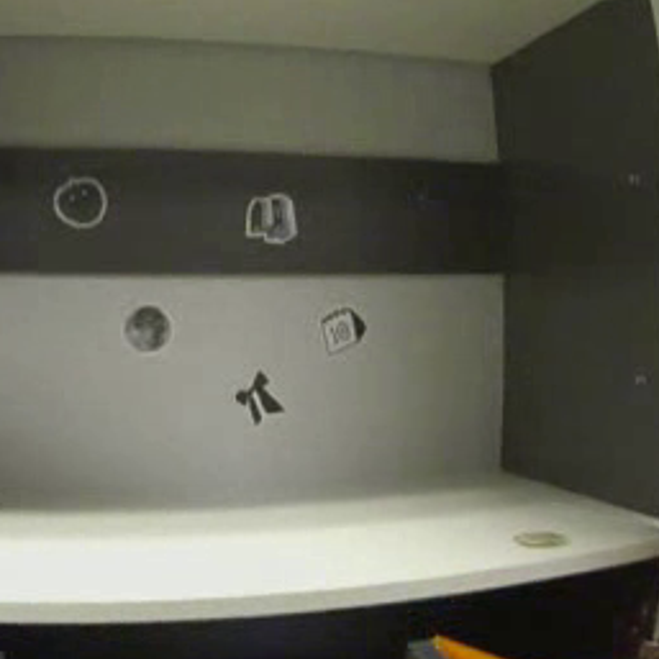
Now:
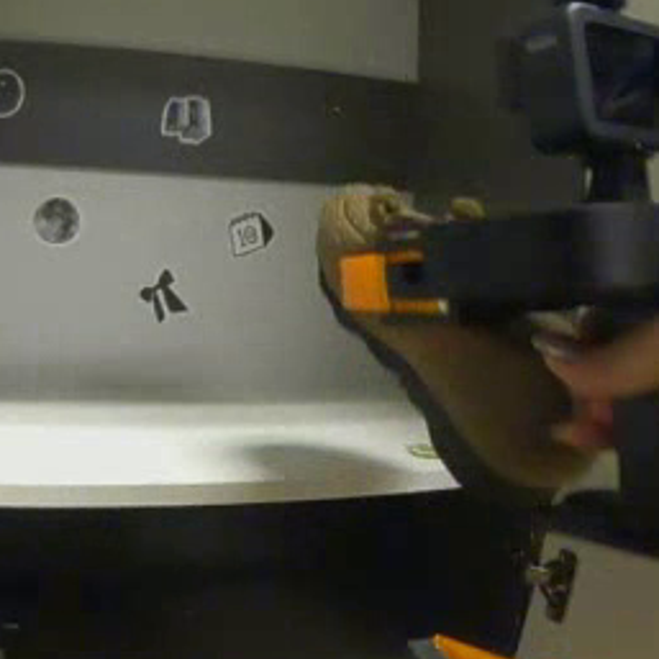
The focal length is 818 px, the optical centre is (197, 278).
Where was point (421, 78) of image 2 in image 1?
[501, 157]
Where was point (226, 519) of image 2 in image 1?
[337, 622]
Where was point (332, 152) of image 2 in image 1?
[420, 242]
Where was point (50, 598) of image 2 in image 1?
out of view
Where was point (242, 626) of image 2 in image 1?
out of view
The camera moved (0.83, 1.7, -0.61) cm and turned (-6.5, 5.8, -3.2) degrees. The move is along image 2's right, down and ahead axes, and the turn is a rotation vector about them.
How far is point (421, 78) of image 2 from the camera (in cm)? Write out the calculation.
Match in image 1: (501, 157)
Lens distortion: too large to triangulate
Estimated depth: about 74.0 cm
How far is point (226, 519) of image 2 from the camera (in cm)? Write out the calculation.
Match in image 1: (337, 622)
Lens distortion: too large to triangulate
Estimated depth: about 69.2 cm
